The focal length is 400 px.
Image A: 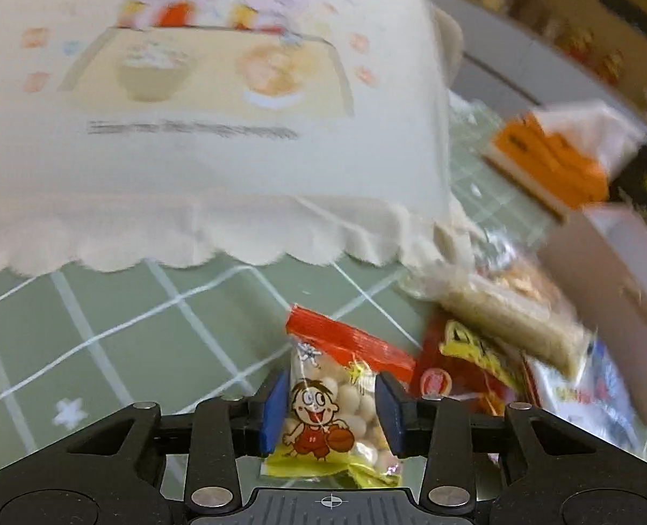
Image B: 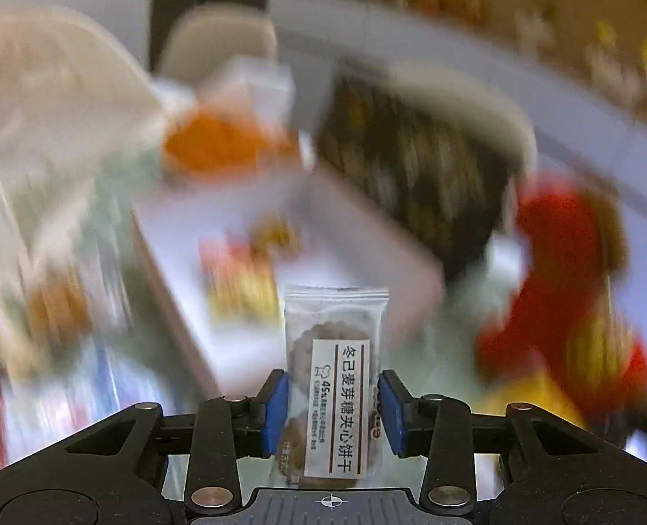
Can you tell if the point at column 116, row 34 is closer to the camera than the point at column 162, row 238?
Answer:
no
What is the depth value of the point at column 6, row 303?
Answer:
Around 29 cm.
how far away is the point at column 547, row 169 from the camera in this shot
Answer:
Maybe 97 cm.
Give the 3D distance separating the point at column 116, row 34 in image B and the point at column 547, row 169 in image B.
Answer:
It's about 195 cm.
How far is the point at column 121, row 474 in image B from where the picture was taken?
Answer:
It's about 6 cm away.
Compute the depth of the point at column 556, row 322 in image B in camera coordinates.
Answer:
Estimated at 28 cm.
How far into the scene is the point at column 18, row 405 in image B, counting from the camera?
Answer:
I'd say 20 cm.
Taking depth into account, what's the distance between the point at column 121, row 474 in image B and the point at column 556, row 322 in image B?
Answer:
Close to 31 cm.
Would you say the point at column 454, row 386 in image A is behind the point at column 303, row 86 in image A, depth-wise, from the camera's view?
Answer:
no
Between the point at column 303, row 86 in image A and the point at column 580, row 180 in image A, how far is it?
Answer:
36 cm
